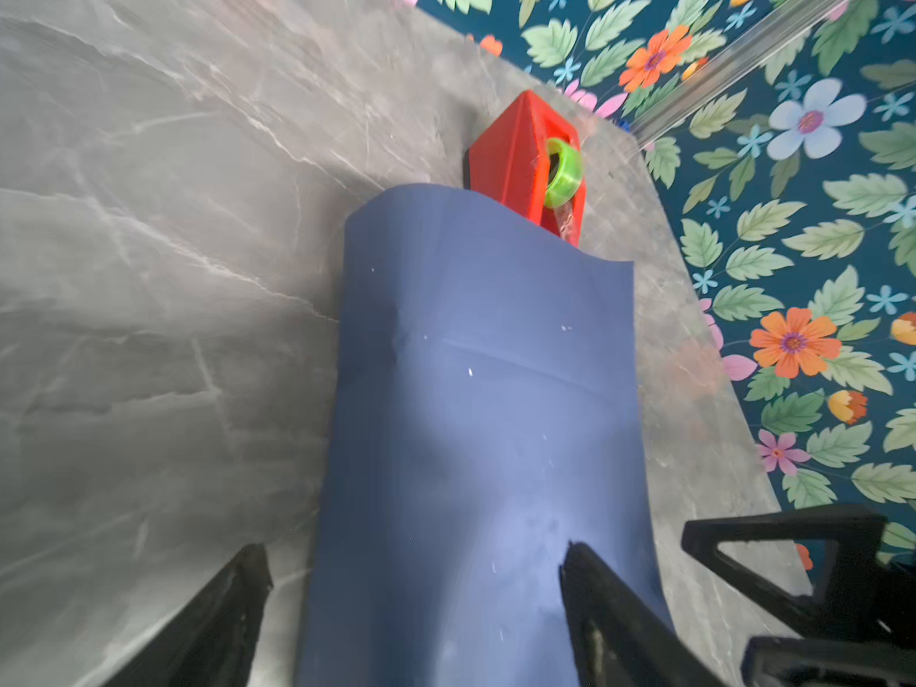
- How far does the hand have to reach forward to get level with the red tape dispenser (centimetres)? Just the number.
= 21.6
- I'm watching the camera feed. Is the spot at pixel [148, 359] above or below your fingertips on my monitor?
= Above.
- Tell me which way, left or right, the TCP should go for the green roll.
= right
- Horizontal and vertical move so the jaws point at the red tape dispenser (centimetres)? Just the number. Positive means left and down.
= -7.2, -7.5
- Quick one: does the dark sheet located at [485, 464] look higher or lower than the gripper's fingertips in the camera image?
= Higher.
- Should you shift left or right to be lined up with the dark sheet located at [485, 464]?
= right
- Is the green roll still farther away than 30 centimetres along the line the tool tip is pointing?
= Nope.
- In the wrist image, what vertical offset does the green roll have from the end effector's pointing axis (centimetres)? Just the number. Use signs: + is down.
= -7.0
